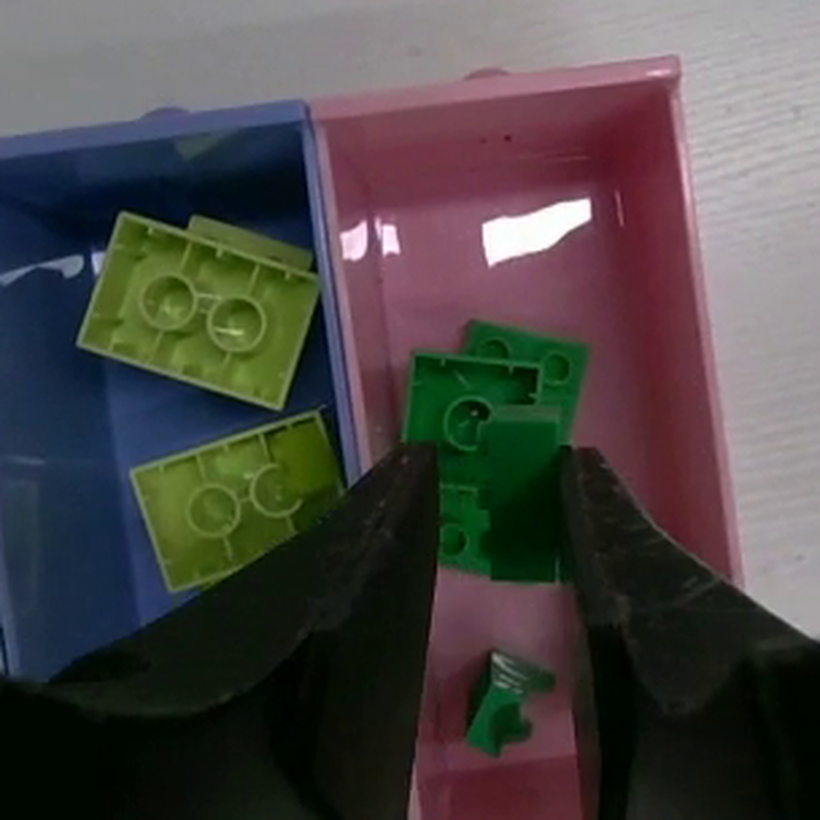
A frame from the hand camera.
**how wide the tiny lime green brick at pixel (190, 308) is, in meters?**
0.033

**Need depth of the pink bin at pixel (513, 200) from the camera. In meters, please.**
0.281

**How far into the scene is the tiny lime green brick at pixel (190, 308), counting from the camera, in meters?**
0.240

